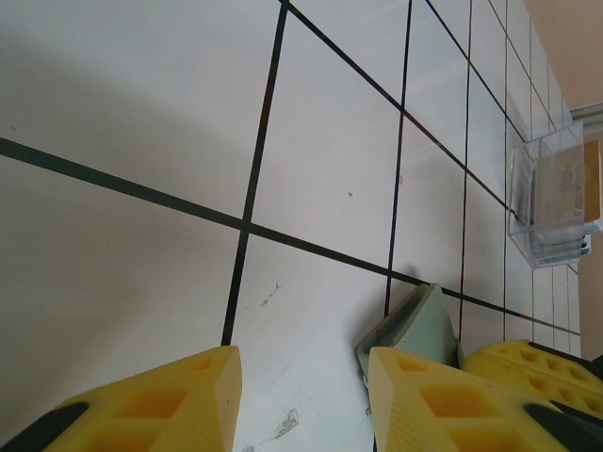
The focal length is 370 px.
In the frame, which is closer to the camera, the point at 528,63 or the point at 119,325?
the point at 119,325

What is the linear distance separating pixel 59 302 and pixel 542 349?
0.739ft

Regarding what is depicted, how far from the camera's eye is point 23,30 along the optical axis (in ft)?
0.300

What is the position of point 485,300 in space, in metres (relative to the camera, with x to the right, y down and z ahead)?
(0.154, 0.060, 0.307)

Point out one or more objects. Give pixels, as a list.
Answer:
- clear stand (553,200)

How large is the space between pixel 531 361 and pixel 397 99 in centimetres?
16.4

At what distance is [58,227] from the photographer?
0.309 feet

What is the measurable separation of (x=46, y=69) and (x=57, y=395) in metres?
0.082

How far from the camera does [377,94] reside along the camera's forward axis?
20.7 centimetres

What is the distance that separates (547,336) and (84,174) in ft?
1.722

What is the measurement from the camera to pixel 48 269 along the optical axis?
0.301ft

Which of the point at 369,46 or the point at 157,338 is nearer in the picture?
the point at 157,338

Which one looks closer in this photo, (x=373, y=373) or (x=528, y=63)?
(x=373, y=373)

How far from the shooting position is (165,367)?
0.078m

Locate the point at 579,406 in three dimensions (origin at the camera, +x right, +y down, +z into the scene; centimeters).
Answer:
(12.8, 8.1, 16.8)

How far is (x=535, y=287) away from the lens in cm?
42.3

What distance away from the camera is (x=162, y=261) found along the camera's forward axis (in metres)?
0.113

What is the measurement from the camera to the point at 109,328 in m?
0.101
